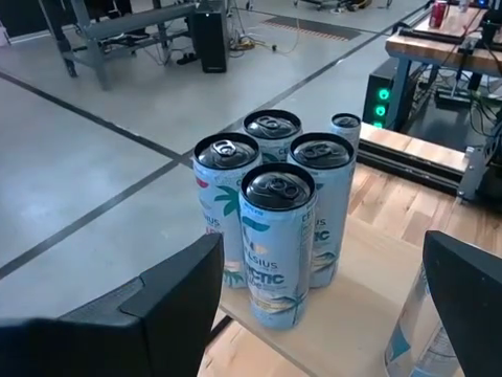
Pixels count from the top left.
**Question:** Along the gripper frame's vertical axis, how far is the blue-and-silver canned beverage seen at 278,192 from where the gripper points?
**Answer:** 1.0 in down

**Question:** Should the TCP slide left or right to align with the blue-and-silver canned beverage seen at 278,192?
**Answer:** left

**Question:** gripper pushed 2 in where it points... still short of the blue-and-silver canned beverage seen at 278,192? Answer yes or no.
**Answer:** yes

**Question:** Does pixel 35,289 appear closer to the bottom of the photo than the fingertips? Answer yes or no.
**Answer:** yes

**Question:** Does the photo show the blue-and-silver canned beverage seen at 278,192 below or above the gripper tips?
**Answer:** above

